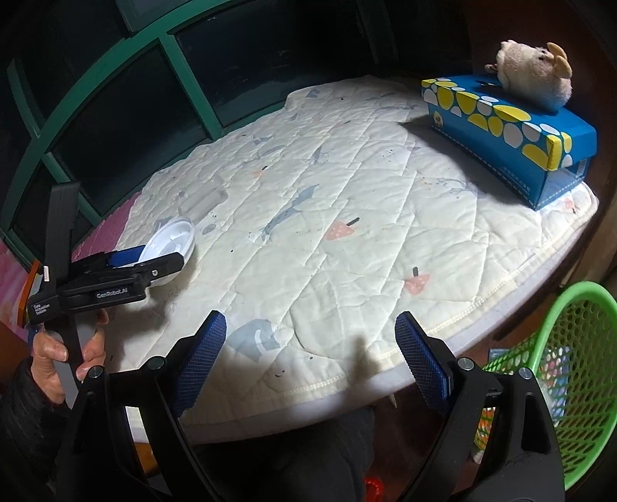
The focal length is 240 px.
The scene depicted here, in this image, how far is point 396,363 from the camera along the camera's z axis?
14.3 cm

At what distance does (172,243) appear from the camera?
0.854ft

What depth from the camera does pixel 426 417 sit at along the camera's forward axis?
49.1 cm

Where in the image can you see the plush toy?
[534, 73]

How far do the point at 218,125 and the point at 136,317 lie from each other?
61.4 centimetres

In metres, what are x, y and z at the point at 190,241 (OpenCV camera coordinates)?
(-0.131, -0.009, 0.237)

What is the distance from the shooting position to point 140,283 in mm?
154

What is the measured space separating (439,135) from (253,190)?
298 mm

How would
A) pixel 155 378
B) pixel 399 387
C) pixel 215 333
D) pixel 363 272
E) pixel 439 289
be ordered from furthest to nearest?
1. pixel 363 272
2. pixel 439 289
3. pixel 399 387
4. pixel 215 333
5. pixel 155 378

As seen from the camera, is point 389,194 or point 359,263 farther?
point 389,194

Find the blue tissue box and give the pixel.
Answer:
(509, 133)

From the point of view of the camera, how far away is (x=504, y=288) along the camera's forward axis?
14.0 cm

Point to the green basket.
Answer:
[571,371]

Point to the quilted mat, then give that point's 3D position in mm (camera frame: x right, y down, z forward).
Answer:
[347,232], at (37, -17, 232)

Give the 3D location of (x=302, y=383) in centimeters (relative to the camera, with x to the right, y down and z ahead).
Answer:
(-0.5, 9.7, 15.2)

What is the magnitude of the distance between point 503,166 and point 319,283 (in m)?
0.239

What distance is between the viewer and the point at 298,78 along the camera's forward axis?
61.0 centimetres

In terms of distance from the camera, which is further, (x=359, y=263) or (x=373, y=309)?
(x=359, y=263)

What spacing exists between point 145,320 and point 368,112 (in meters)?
0.524

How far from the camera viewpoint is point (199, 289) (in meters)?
0.250

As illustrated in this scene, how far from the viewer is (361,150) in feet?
1.058
